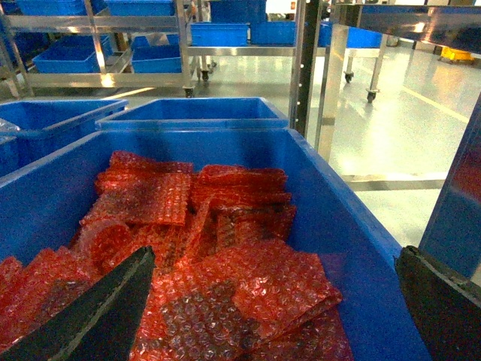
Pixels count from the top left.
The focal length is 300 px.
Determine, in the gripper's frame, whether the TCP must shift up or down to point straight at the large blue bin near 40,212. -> It's down.
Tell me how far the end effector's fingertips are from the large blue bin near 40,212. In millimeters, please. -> 343 mm away.
